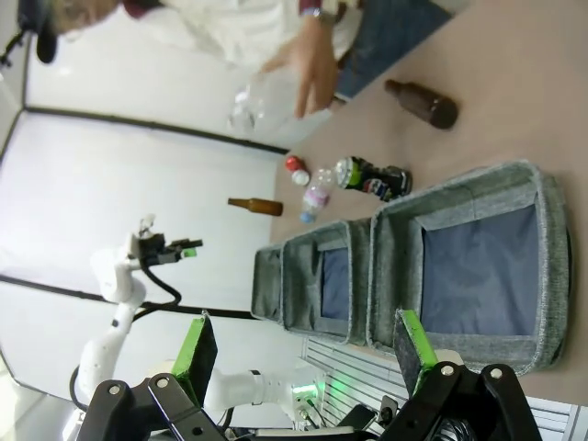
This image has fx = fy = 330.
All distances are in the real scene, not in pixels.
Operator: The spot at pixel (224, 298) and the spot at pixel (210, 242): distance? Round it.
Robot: 1 foot.
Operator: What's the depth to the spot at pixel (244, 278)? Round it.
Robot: 5 feet.
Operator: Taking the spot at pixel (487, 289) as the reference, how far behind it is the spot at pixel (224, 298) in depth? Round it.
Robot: 4 feet.
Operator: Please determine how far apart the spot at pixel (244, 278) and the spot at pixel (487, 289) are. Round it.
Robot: 5 feet.
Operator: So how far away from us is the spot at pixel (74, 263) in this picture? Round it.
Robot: 4 feet.
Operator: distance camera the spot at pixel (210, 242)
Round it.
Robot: 5 feet.
